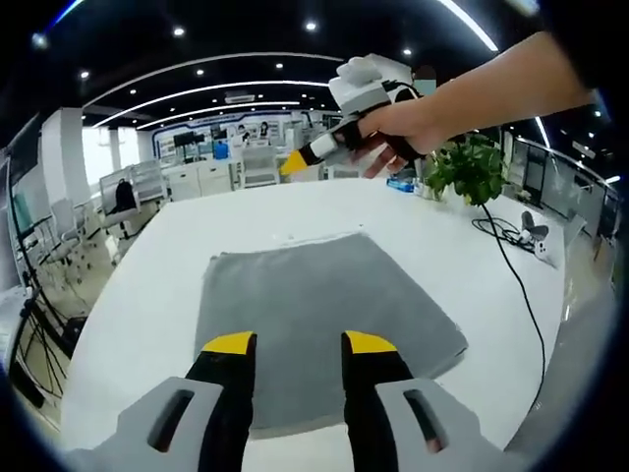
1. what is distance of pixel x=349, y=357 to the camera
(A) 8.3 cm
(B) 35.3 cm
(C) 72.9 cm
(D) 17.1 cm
A
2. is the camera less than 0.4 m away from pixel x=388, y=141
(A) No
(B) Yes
B
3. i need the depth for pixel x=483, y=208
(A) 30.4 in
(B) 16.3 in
A
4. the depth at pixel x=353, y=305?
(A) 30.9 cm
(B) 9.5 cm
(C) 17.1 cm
A
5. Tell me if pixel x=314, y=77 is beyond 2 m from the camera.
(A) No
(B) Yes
B
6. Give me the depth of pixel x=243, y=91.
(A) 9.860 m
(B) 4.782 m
B
